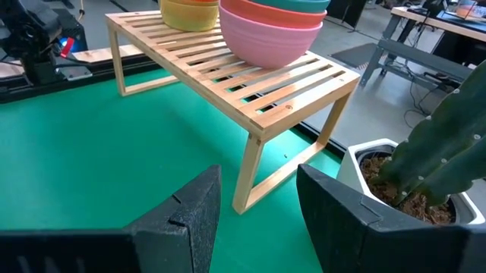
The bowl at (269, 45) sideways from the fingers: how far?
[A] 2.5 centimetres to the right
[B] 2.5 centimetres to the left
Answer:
[A]
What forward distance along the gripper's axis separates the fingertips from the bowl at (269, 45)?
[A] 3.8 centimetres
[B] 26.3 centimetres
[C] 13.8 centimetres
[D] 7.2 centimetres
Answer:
[B]
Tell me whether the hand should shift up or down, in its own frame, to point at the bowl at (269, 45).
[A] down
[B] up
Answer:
[B]
